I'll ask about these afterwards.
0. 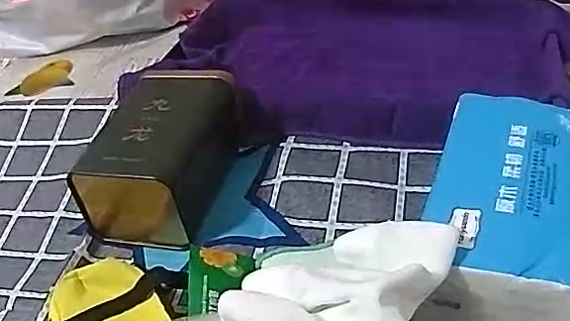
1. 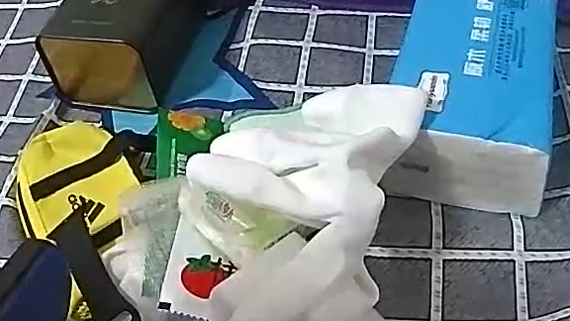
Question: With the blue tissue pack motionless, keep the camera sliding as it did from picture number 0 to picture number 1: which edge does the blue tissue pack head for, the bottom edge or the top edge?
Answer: The top edge.

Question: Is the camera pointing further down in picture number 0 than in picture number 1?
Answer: No.

